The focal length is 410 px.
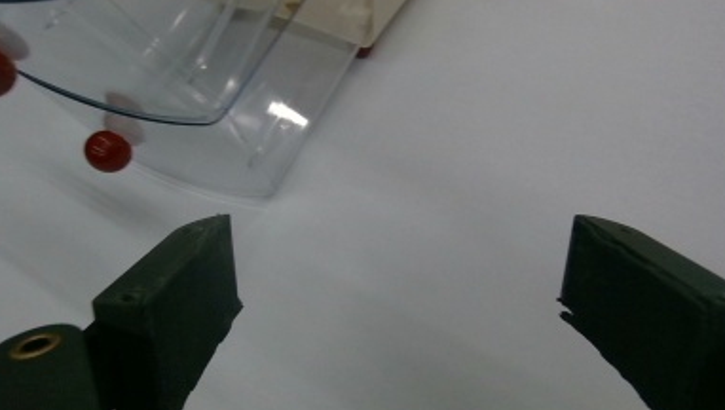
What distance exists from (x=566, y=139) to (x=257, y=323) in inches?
6.59

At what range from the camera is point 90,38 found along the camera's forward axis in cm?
26.8

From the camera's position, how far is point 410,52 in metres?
0.246

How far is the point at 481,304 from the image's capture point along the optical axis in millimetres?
158

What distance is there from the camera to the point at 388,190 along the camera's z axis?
0.625 feet

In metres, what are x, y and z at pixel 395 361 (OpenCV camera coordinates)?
(0.012, 0.057, 0.149)

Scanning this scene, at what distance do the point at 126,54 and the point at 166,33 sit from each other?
2.8 cm

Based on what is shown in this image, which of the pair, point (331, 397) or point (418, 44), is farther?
point (418, 44)

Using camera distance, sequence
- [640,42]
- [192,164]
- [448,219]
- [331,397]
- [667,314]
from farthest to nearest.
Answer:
[640,42]
[192,164]
[448,219]
[331,397]
[667,314]

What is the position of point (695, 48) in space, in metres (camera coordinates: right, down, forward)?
(0.193, -0.091, 0.236)

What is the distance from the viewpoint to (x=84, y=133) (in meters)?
0.220

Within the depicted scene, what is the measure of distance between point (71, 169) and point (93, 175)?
0.014 metres

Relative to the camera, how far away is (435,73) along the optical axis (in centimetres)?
23.5

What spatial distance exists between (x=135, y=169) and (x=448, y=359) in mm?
172

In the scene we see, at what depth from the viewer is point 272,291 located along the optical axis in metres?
0.166

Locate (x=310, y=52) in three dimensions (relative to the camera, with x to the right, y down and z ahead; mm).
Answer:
(-31, -92, 250)

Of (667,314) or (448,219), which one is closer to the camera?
(667,314)

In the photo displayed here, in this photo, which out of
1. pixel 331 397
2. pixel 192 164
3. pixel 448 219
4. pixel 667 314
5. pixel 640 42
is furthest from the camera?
pixel 640 42

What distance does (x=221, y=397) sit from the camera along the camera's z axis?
0.145m

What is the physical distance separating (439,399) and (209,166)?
0.147 meters

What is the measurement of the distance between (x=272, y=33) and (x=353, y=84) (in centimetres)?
7.3

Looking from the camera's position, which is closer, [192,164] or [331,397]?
[331,397]

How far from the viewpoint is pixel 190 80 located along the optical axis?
0.789 ft
